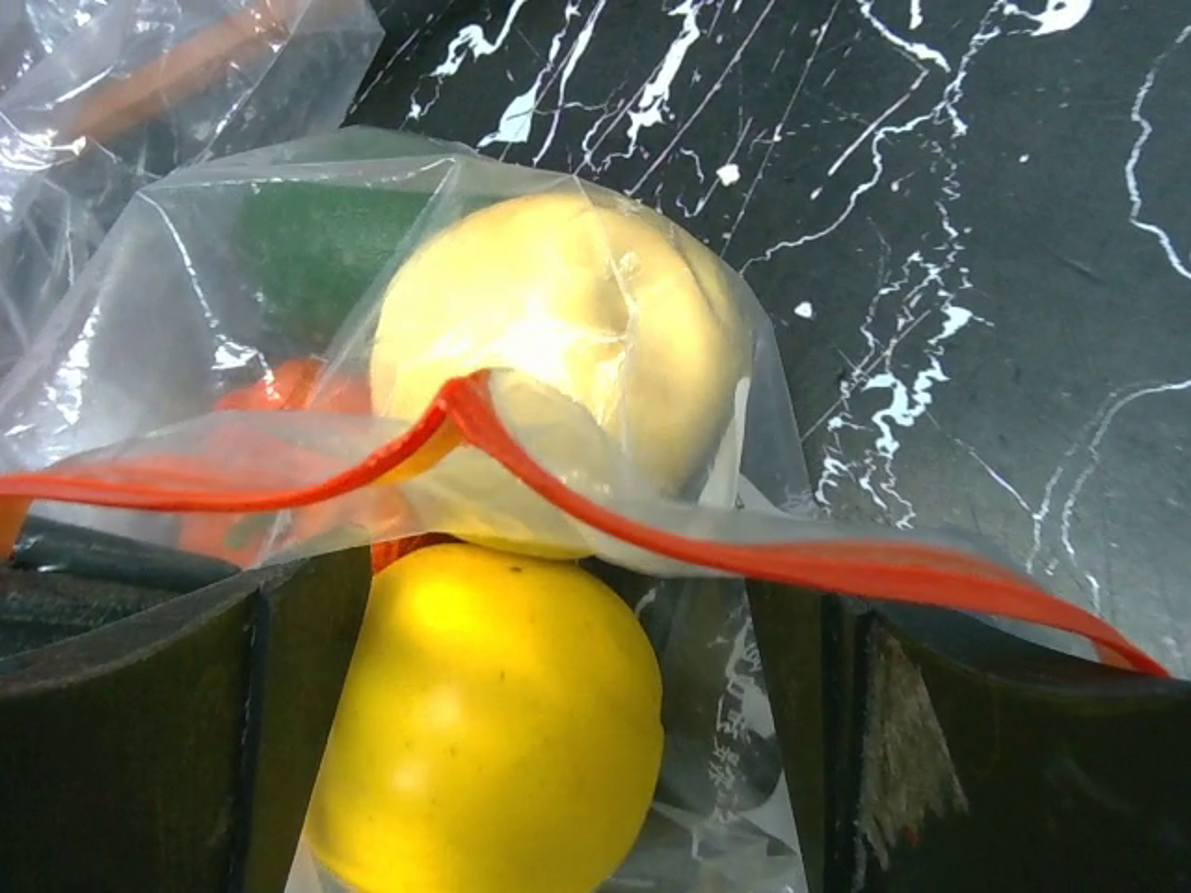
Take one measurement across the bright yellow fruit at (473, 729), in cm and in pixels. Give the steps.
Real size: about 6.4 cm
Edge pixels: (343, 697), (656, 775)
Size in the image = sqrt((656 - 343)^2 + (775 - 697)^2) = 323 px
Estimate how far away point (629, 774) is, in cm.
14.1
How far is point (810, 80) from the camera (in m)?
0.207
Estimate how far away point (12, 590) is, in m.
0.094
